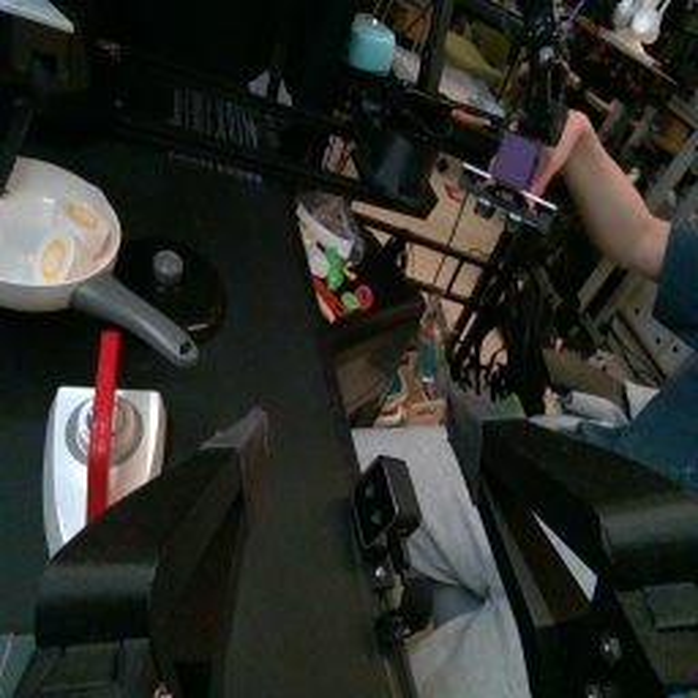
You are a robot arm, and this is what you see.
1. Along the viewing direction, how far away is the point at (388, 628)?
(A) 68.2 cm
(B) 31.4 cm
B
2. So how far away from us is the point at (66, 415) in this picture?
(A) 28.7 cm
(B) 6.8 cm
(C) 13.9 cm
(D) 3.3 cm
A
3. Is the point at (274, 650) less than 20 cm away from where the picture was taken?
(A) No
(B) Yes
A
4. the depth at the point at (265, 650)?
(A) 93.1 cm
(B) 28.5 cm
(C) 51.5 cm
B
